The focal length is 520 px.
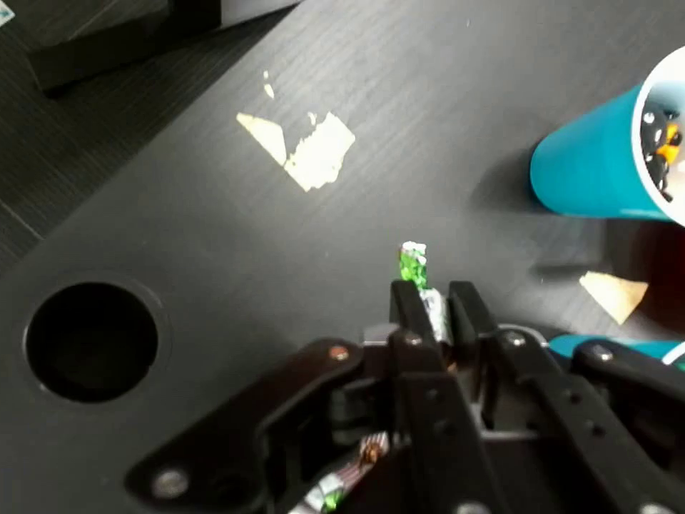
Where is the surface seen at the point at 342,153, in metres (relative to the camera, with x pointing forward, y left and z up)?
(0.342, 0.000, 0.068)

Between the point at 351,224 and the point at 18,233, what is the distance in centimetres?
89.8

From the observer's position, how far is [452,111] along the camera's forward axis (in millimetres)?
362

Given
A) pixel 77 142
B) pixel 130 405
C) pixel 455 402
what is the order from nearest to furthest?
pixel 455 402, pixel 130 405, pixel 77 142

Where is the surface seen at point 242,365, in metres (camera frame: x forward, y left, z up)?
(0.324, 0.062, -0.067)

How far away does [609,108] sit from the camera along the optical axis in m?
0.30

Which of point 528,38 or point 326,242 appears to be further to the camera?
point 528,38

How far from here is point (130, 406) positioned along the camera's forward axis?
1.005ft

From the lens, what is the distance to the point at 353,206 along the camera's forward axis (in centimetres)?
34.3

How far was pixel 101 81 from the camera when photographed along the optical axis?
101.1cm

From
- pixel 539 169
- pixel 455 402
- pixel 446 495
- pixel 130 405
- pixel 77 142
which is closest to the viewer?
pixel 446 495

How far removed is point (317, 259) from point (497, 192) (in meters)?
0.14

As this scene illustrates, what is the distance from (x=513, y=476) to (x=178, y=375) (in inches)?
10.36

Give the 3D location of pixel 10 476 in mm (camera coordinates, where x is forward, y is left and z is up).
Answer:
(288, 184, -122)

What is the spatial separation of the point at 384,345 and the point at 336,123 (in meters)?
0.24

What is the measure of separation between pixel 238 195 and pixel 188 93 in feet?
2.66

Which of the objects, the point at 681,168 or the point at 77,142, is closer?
the point at 681,168

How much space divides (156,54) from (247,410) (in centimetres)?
103.8

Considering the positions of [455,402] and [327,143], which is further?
[327,143]

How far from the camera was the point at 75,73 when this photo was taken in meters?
0.95

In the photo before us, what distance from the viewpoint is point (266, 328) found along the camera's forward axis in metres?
0.33

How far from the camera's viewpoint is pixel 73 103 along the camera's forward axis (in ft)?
3.29

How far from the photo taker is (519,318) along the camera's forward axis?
0.37 meters
